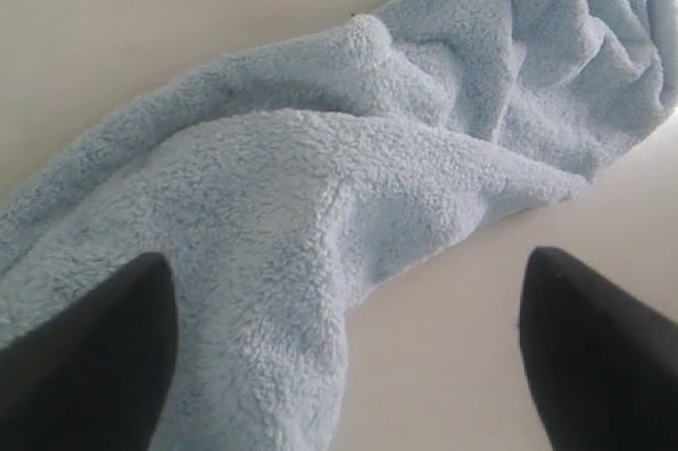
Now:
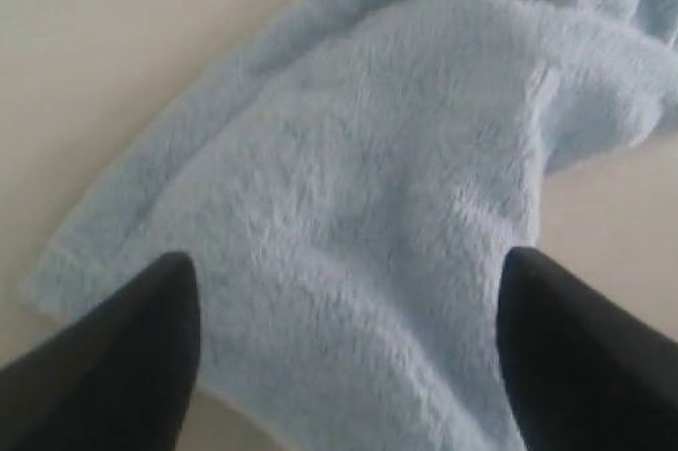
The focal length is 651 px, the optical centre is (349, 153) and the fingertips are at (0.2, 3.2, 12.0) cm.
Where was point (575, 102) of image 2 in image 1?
[380, 211]
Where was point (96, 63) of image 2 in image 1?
out of view
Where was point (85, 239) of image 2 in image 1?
out of view
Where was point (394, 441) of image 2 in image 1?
out of view
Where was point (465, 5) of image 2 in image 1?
[258, 125]
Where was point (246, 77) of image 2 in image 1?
[17, 230]
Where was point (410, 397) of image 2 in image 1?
out of view
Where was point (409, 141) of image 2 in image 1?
[202, 279]
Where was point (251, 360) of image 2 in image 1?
out of view
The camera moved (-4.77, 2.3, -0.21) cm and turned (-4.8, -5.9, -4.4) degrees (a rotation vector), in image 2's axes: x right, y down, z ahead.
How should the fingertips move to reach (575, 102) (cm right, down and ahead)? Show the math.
Match in image 1: (380, 211)
Lens distortion: small
Without the rotation = (380, 211) rotated by (4.8, 5.9, 4.4) degrees = (445, 161)
Disparity in x = 445 - 575 = -130 px
Pixels from centre = 445 - 349 = 96 px
Depth = (focal length · move right - pixels from centre · move ahead) / disparity = (651 · (-4.77) - 96 · (-0.21)) / (-130) = (-3105.27 - (-20.16)) / (-130) = -3085.11 / (-130) = 23.7 cm
Right of the camera = (x - centre x) · depth / focal length = (575 - 349) · 23.7 / 651 = 8.2 cm
Down from the camera = (y - centre y) · depth / focal length = (102 - 153) · 23.7 / 651 = -1.9 cm
From the fingertips = (right, down, depth) - fingertips = (8.2, -1.9, 23.7) - (0.2, 3.2, 12.0) = (8.0, -5.1, 11.7) cm
Between the fingers? no
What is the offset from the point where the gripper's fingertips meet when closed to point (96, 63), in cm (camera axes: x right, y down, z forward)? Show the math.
Match in image 1: out of view, so can't triangulate
Estimated depth ≈ 19.5 cm
Right of the camera = (x - centre x) · depth / focal length = (96 - 349) · 19.5 / 651 = -7.6 cm
Down from the camera = (y - centre y) · depth / focal length = (63 - 153) · 19.5 / 651 = -2.7 cm
From the fingertips = (right, down, depth) - fingertips = (-7.6, -2.7, 19.5) - (0.2, 3.2, 12.0) = (-7.8, -5.9, 7.5) cm
Between the fingers? no
